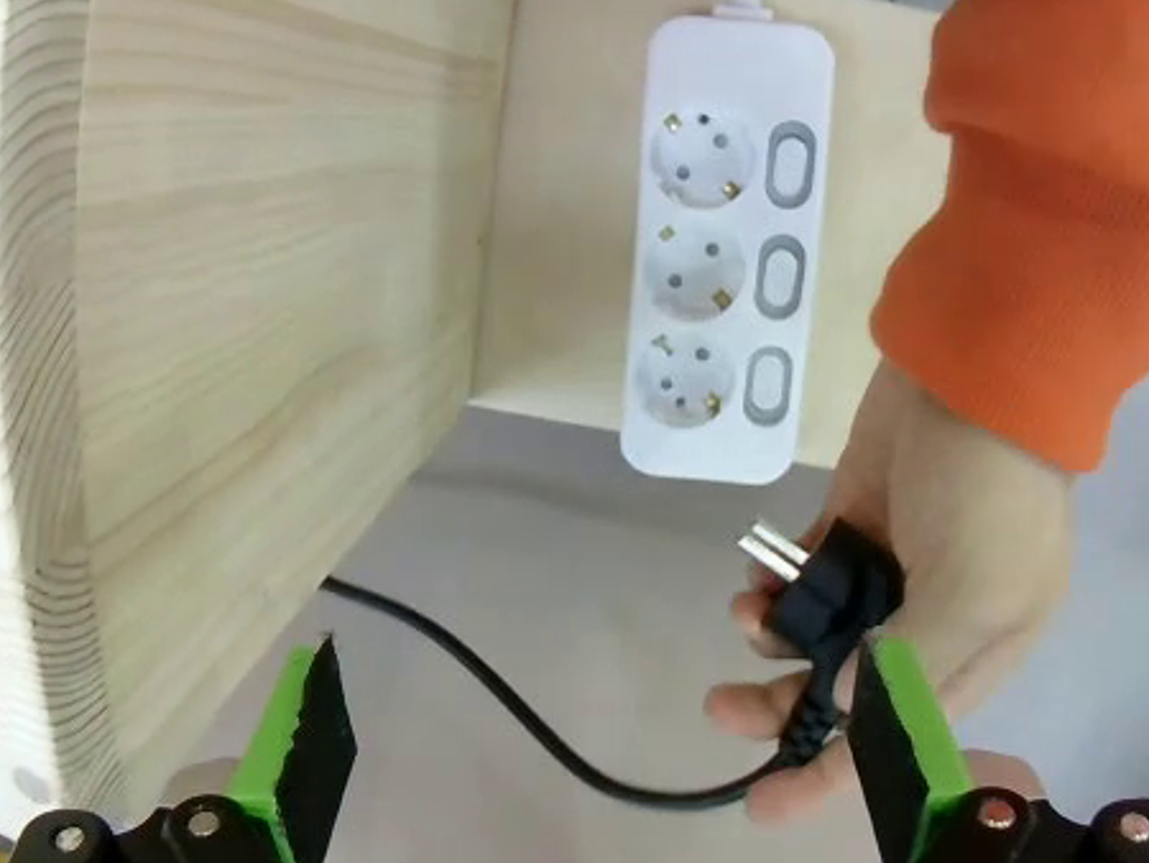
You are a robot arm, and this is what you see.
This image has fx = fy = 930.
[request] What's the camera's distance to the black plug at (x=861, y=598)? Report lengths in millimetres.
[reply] 251 millimetres, roughly.
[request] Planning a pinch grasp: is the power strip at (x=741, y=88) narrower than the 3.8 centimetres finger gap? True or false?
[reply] False.
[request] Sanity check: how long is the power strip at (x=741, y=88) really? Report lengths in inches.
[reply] close to 6.9 inches
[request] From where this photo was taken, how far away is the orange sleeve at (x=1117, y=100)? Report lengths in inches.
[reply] Roughly 7.1 inches from the viewpoint.
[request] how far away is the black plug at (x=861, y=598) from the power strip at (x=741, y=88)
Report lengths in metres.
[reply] Estimated: 0.185 metres.
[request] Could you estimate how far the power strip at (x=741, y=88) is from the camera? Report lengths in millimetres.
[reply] That's 320 millimetres.
